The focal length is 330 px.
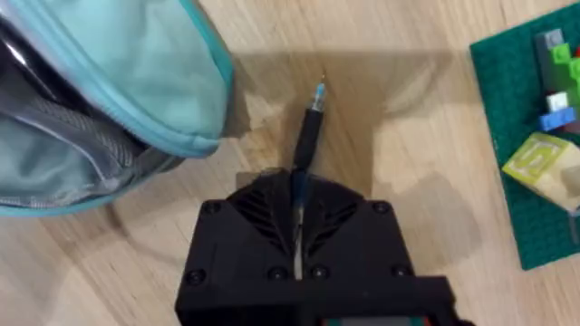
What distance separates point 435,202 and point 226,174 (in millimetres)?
135

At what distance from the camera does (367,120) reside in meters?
0.199

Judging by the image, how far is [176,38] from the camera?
13.4cm

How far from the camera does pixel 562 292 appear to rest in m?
0.237

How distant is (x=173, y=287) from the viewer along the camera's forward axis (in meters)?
0.226

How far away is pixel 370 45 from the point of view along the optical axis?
18.8cm

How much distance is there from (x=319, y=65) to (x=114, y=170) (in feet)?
0.391

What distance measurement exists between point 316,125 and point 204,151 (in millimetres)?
78

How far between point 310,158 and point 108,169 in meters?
0.107

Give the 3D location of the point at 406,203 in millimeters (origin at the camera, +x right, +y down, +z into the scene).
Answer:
(73, 29, 214)

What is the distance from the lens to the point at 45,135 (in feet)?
0.470

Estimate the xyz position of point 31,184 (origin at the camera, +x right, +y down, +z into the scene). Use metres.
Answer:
(-0.103, 0.010, 0.130)

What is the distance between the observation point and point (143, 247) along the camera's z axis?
217mm

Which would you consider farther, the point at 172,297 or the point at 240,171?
the point at 172,297

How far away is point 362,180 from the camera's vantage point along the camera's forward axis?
209 mm

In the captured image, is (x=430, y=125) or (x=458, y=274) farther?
(x=458, y=274)
